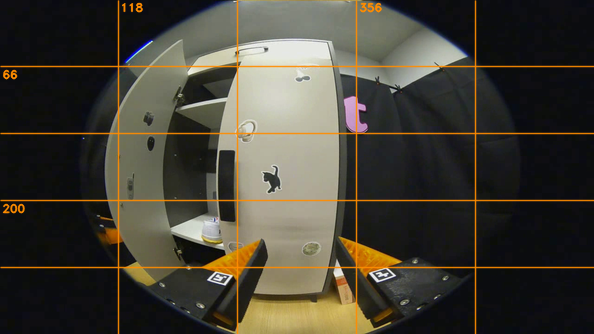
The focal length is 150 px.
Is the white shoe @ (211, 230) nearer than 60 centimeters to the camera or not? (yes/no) Yes
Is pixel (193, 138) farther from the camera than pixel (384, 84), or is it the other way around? Probably pixel (384, 84).
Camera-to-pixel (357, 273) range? Roughly 7 centimeters.
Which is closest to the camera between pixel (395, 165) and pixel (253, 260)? Pixel (253, 260) is closer to the camera.
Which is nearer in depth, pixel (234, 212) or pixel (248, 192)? Pixel (234, 212), it seems.
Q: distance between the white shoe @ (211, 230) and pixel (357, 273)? Roughly 42 centimeters.
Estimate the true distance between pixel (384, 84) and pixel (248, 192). They're about 117 centimeters apart.
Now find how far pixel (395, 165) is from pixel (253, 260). approx 84 centimeters
